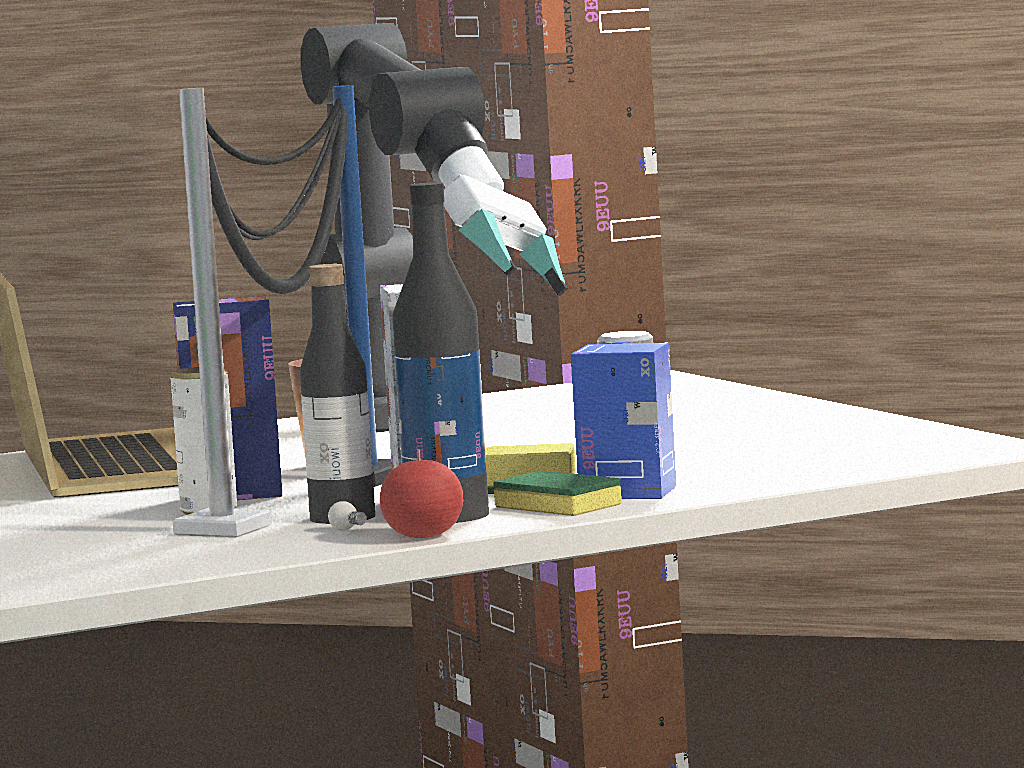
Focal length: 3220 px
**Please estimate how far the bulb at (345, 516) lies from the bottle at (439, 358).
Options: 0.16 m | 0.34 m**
0.16 m

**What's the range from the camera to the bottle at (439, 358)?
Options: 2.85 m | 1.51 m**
2.85 m

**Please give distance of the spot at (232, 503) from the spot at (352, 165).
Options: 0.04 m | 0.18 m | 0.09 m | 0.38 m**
0.38 m

